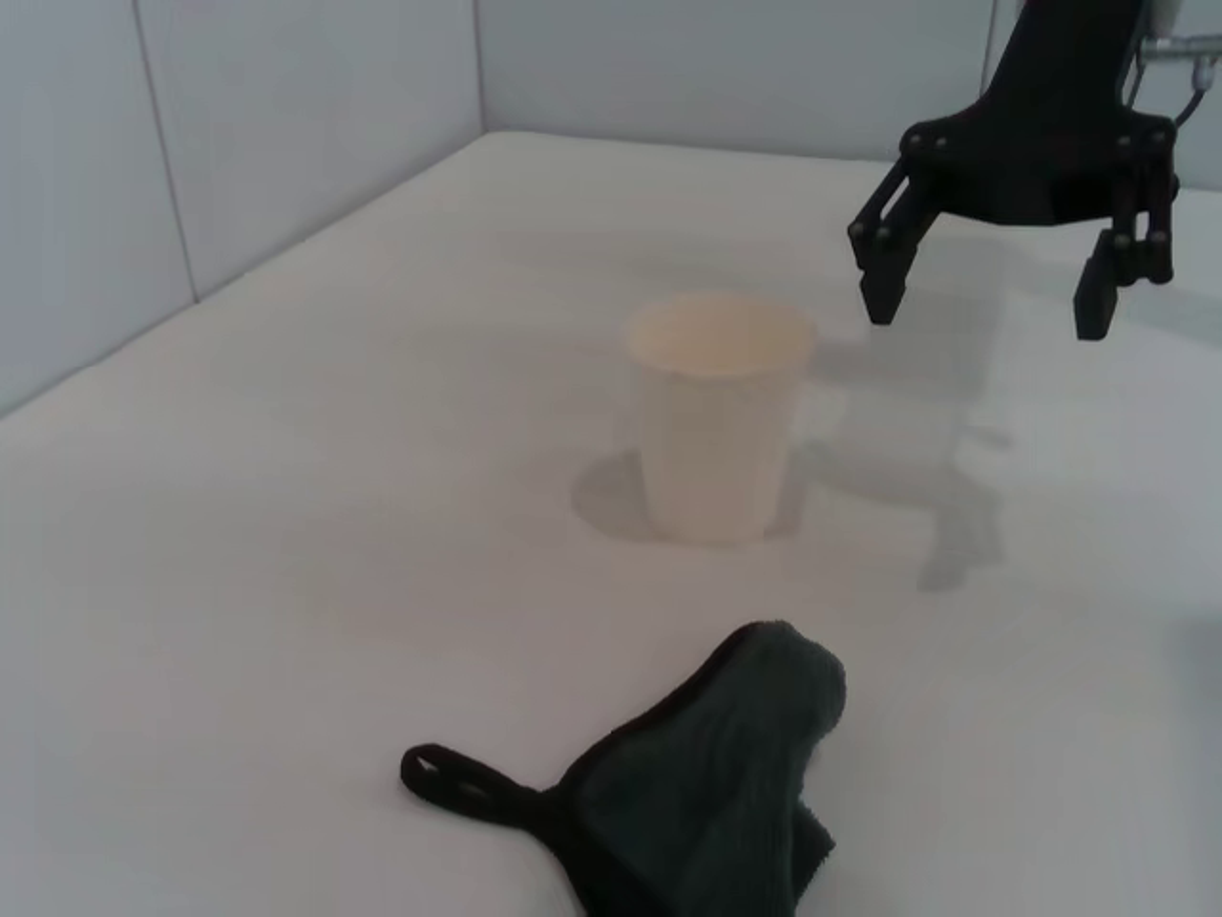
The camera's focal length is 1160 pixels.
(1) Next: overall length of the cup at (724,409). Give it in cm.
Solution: approximately 9.7 centimetres
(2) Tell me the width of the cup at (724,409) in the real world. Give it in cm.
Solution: approximately 5.9 centimetres
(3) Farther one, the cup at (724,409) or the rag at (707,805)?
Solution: the cup
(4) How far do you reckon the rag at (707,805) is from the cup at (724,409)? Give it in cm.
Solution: approximately 14.5 centimetres
